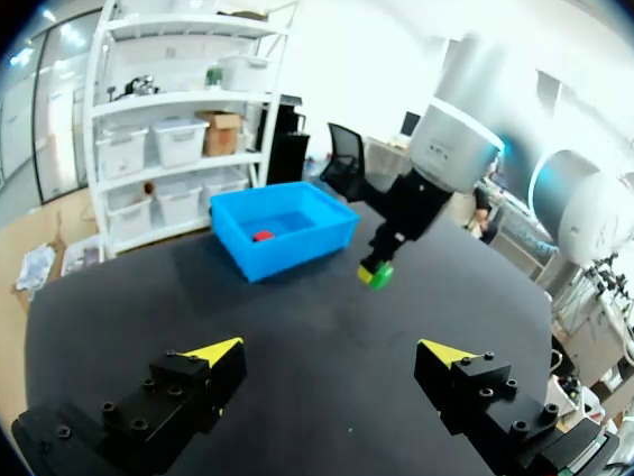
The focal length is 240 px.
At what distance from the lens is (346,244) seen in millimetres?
470

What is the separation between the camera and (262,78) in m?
1.18

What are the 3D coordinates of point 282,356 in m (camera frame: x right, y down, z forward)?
(-0.042, 0.138, 0.251)

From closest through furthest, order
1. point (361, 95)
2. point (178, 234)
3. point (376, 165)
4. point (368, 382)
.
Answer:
point (368, 382) < point (178, 234) < point (361, 95) < point (376, 165)

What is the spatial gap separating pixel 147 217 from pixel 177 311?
1.24 metres

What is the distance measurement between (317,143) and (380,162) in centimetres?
104.9

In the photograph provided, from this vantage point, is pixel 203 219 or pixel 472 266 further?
pixel 203 219

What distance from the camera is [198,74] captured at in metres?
1.09

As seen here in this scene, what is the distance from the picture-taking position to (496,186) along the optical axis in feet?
7.30

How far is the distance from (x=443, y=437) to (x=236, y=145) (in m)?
1.57

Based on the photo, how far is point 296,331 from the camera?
286 millimetres

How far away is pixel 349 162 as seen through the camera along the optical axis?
5.504 feet

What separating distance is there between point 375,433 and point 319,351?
0.12 m

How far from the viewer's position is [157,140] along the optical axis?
3.304 feet

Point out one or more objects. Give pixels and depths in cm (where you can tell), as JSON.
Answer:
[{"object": "green cube", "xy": [379, 277]}, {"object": "box", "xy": [297, 250], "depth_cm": 37.8}]

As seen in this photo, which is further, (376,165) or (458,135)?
(376,165)

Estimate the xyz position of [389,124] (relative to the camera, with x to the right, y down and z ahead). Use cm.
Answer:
(96.4, -156.9, 285.5)

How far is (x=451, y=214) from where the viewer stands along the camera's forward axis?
5.496 ft
